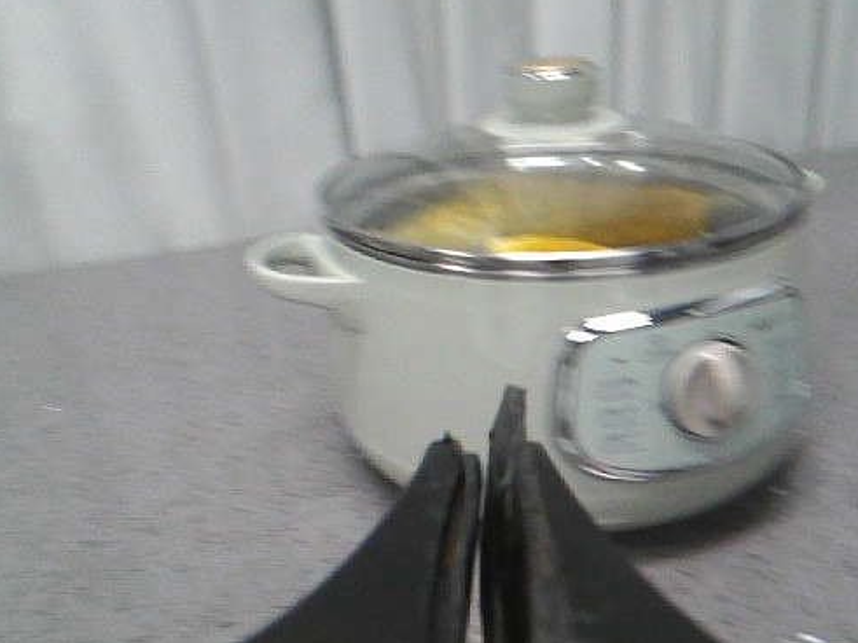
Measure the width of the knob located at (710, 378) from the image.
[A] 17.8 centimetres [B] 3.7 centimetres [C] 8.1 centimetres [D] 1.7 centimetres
B
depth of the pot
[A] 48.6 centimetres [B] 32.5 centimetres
B
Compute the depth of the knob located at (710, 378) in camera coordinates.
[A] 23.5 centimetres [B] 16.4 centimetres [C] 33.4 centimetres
C
